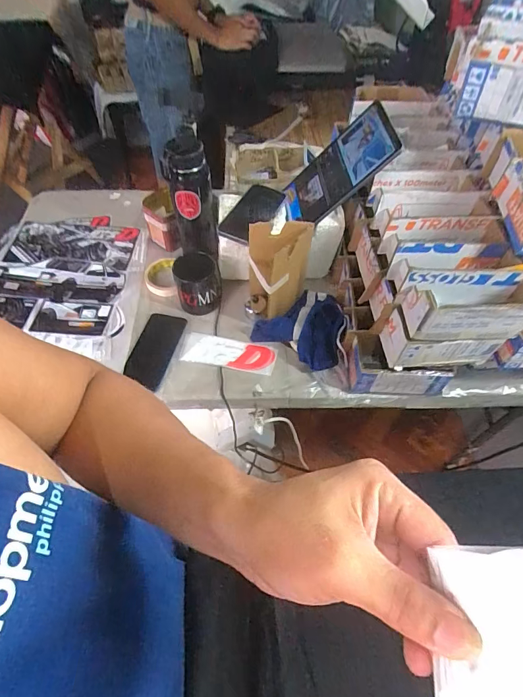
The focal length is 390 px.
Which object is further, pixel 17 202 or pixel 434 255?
pixel 17 202

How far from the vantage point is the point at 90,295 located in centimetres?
85.8

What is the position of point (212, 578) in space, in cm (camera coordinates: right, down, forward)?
(-5.4, 25.6, 43.7)

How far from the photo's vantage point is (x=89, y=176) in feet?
8.324

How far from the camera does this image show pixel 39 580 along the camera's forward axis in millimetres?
201

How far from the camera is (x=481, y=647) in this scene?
0.528ft

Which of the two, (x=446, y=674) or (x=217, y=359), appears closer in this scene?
(x=446, y=674)

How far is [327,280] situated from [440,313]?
1.236ft

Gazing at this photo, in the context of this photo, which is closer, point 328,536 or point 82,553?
point 328,536

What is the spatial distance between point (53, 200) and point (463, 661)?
49.70 inches

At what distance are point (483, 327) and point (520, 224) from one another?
158 mm

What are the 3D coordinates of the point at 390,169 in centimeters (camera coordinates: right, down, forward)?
(22.9, -31.8, 70.0)

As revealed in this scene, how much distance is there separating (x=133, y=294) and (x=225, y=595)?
62.1cm

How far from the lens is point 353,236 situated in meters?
0.786

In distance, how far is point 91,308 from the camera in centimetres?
83.3

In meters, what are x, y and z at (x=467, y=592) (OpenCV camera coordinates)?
(0.090, 0.106, 0.171)

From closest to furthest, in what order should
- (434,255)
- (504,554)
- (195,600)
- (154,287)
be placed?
(504,554) → (195,600) → (434,255) → (154,287)

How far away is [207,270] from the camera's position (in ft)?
2.520

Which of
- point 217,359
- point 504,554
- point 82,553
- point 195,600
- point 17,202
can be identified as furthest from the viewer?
point 17,202

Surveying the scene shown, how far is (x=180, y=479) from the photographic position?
0.254 meters

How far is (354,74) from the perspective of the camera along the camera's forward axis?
1.582 meters

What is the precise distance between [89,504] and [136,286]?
0.663 meters

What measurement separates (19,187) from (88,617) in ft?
7.287
